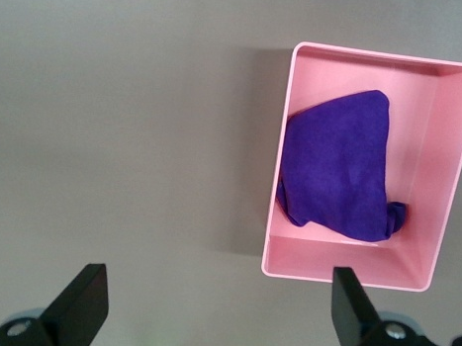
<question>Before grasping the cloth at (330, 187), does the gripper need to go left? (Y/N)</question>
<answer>N</answer>
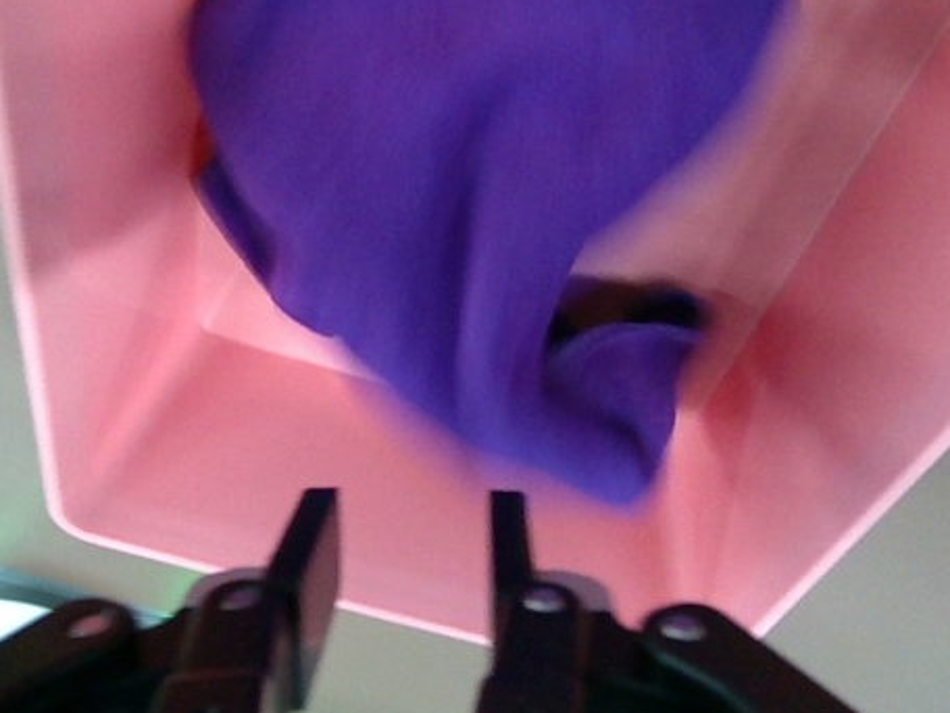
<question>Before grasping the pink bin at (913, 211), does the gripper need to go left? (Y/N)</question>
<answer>N</answer>
